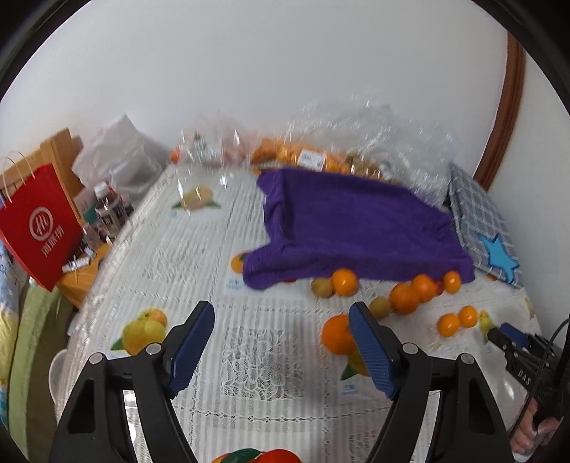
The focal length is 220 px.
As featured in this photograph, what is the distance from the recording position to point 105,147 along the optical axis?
331 millimetres

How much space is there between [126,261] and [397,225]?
17.35 inches

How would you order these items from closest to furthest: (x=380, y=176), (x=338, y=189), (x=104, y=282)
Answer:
(x=104, y=282) < (x=338, y=189) < (x=380, y=176)

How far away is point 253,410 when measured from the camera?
0.15 m

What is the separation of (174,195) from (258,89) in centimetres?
32.9

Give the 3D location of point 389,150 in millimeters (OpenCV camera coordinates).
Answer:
(245, -216, 418)

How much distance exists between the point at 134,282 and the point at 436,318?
405 millimetres

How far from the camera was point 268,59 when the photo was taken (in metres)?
0.38

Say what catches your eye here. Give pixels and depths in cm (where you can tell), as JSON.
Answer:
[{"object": "red paper bag", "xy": [39, 228]}, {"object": "large orange", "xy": [336, 334], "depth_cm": 18.8}, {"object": "purple towel", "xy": [356, 220], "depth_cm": 35.1}]

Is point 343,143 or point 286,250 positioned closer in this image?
point 286,250

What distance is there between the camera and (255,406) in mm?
158

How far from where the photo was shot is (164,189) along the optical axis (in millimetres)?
368

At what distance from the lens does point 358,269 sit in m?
0.26

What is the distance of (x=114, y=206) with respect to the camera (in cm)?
34.0

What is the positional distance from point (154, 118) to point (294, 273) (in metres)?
0.58

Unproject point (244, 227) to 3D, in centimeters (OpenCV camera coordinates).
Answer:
(-5.3, -2.8, 31.7)

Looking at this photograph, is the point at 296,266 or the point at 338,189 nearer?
the point at 296,266

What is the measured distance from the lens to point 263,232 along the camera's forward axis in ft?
1.03
